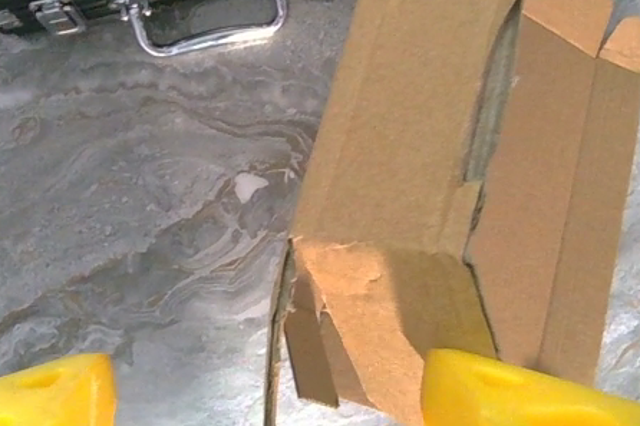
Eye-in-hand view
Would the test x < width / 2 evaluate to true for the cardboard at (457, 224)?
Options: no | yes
no
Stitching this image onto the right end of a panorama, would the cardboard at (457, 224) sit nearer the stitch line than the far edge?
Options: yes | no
no
